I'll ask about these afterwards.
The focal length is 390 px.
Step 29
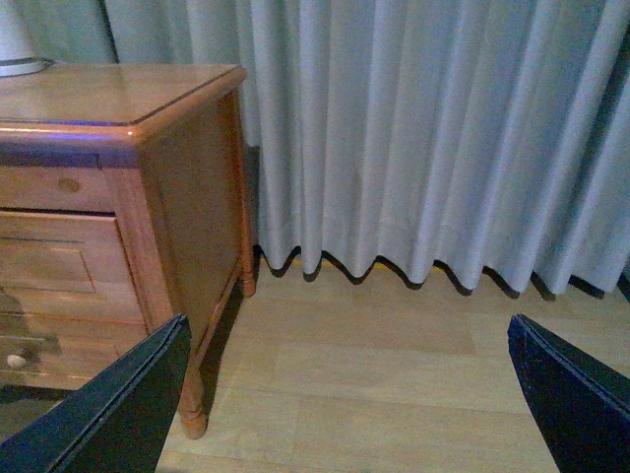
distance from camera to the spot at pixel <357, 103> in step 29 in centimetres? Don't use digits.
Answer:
Seventy-nine centimetres.
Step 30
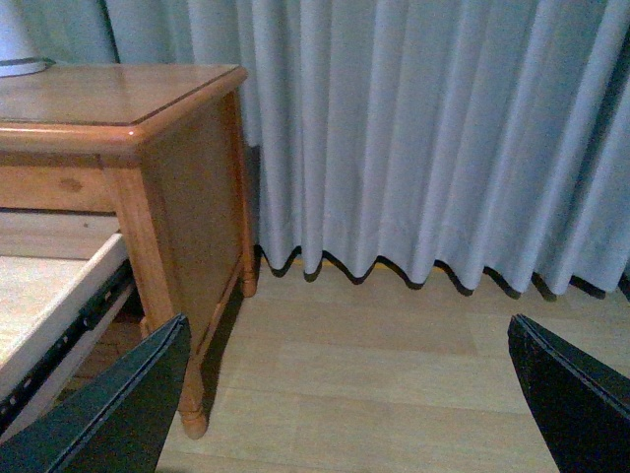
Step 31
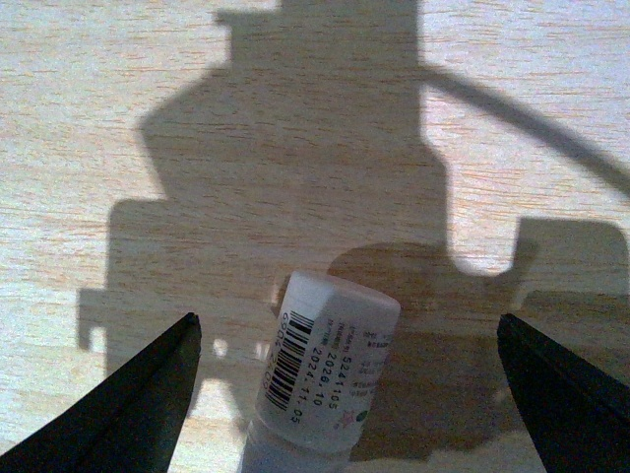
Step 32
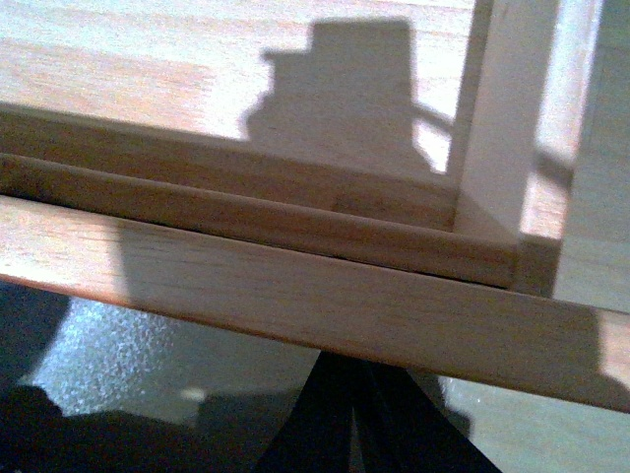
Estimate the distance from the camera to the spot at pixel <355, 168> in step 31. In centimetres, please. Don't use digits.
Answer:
Twelve centimetres.
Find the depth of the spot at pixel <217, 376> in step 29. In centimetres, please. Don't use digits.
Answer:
Seventy-four centimetres.
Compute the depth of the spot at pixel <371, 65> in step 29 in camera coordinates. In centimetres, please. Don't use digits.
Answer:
Seventy-three centimetres.
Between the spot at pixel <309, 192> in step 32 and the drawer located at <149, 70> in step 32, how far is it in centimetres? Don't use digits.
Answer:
Ten centimetres.
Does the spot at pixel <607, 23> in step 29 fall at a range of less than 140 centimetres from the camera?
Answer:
Yes.
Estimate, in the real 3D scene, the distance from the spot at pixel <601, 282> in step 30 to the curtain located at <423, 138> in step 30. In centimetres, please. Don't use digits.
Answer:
Fifty-four centimetres.
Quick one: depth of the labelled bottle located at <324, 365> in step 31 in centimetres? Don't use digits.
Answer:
Nine centimetres.
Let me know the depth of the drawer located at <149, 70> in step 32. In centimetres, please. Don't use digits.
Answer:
Eighteen centimetres.
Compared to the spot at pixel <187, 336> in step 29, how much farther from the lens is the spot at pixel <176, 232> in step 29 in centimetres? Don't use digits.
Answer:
Thirty-eight centimetres.
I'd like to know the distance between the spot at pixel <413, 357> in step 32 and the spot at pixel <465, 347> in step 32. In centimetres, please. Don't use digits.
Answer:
One centimetre.
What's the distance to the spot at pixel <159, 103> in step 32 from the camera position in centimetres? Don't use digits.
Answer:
Eighteen centimetres.
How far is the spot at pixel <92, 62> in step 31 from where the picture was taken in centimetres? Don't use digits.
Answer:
Thirteen centimetres.
